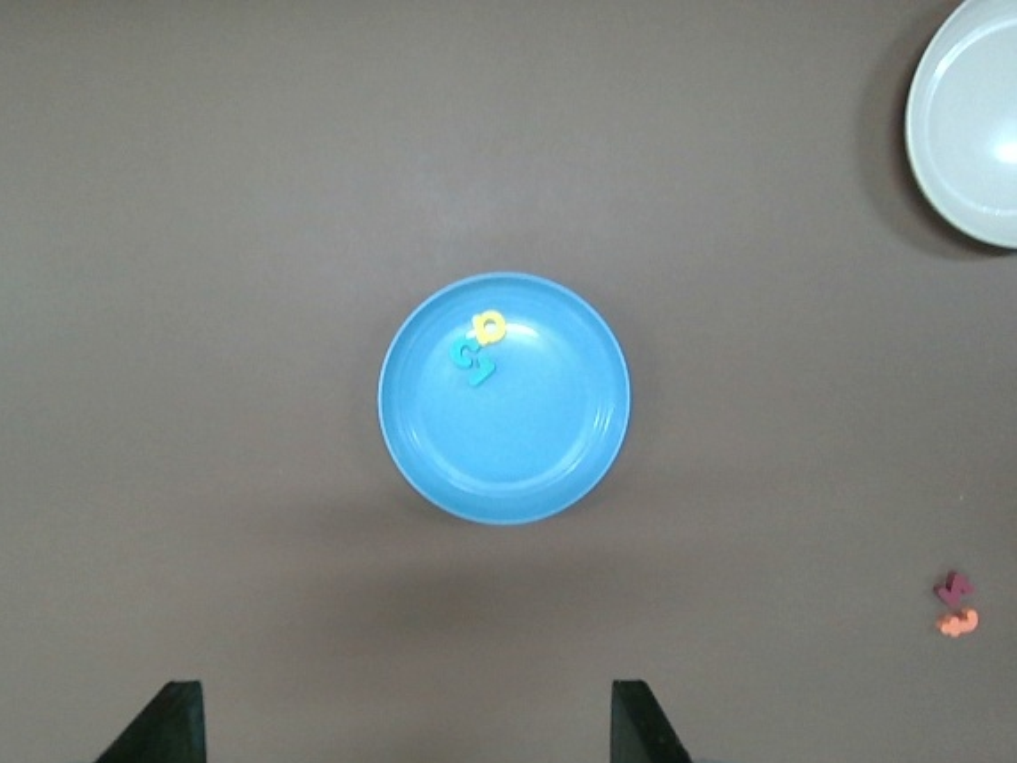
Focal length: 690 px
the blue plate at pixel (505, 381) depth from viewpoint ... 55.8cm
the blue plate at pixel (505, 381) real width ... 19.5cm
